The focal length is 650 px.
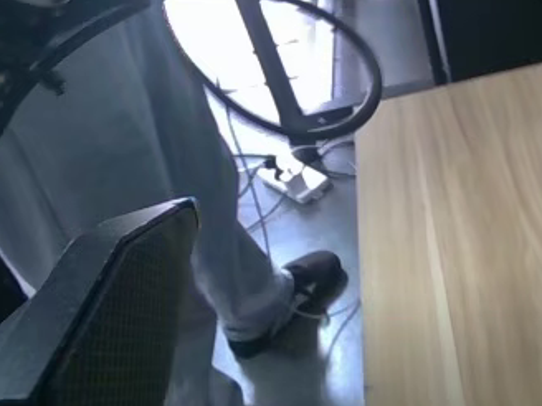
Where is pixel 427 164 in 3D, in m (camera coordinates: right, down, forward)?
(0.118, -0.029, 0.482)

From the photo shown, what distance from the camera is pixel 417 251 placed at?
0.418m

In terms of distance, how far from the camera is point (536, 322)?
34.6 cm

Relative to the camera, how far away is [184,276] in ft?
0.338

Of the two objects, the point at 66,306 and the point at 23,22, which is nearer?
the point at 66,306

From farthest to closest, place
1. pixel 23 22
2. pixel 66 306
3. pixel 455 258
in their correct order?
pixel 455 258 > pixel 23 22 > pixel 66 306

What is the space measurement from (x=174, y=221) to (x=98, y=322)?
0.085 feet

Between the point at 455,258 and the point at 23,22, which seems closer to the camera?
the point at 23,22

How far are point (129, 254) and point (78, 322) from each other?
0.012 meters

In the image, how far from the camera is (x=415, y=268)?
0.407 m

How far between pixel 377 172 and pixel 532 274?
0.525 ft

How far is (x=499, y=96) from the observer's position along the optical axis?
1.704 ft

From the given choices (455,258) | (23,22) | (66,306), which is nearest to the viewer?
(66,306)

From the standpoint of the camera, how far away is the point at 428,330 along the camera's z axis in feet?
1.203

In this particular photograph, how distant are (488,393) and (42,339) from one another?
300 millimetres

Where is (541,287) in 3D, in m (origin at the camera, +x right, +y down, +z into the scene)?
(0.156, 0.050, 0.363)

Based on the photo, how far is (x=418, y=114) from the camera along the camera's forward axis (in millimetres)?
535

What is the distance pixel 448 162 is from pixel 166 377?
41.6 centimetres

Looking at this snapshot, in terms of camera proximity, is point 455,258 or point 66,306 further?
point 455,258

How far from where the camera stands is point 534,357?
332 mm

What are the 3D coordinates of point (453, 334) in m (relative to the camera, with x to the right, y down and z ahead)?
(0.102, 0.074, 0.358)

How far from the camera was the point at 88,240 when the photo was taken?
3.35 inches
